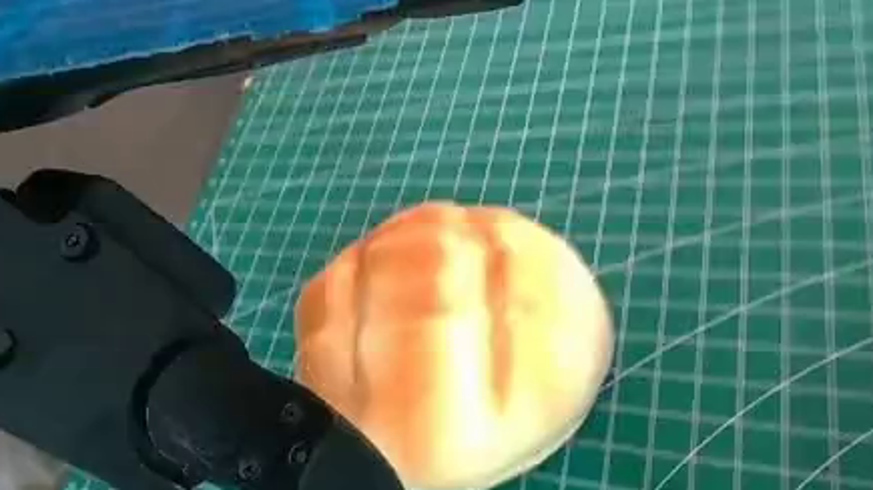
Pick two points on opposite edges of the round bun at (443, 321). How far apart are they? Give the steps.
True size ≈ 6.9 cm
Opposite edges: (361, 238), (563, 443)
Size in the image = √((563 − 361)² + (443 − 238)²) = 288 px
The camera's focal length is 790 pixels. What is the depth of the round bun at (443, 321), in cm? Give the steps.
Depth = focal length × true size ÷ size in the image = 790 × 6.9 ÷ 288 = 18.9 cm
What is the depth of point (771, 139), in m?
0.226
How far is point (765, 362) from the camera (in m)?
0.190
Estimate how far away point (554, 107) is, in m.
0.265
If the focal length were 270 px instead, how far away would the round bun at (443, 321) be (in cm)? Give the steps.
Depth = focal length × true size ÷ size in the image = 270 × 6.9 ÷ 288 = 6.5 cm
